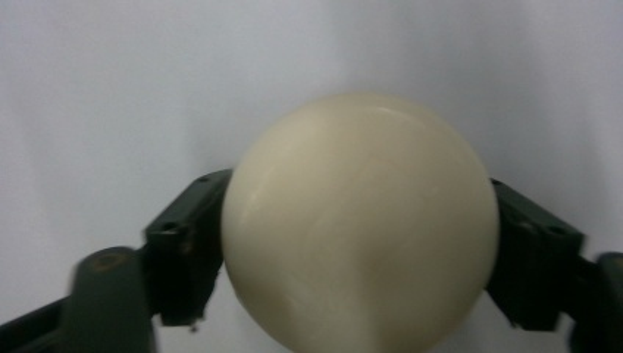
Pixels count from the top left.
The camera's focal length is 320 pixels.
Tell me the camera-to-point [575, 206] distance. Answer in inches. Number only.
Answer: 4.2
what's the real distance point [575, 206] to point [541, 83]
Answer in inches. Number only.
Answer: 1.7
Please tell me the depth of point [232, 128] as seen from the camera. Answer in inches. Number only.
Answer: 4.2
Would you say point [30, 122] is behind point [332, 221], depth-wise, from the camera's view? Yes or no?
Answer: Yes
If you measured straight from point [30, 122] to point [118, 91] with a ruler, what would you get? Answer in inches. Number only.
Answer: 1.3
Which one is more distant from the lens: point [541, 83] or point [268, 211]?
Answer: point [541, 83]
